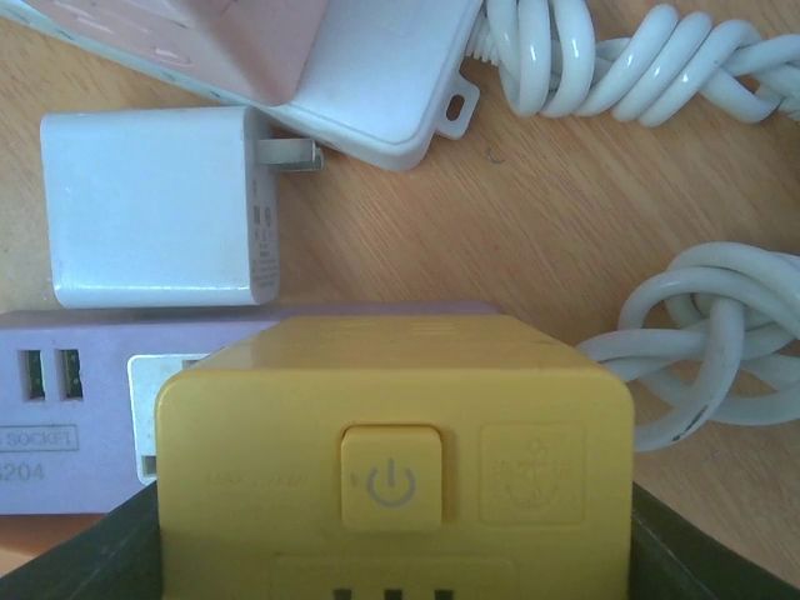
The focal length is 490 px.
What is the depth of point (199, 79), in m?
0.110
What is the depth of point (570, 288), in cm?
13.5
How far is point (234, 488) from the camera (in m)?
0.060
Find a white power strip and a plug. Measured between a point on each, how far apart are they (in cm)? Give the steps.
White power strip: at (381, 81), depth ≈ 10.3 cm
Plug: at (163, 219), depth ≈ 10.9 cm
Gap in the image plane ≈ 5.6 cm
Depth gap = 10.9 - 10.3 = 0.6 cm
Distance = sqrt(gap in the image plane^2 + depth gap^2) = sqrt(5.6^2 + 0.6^2) = 5.6 cm
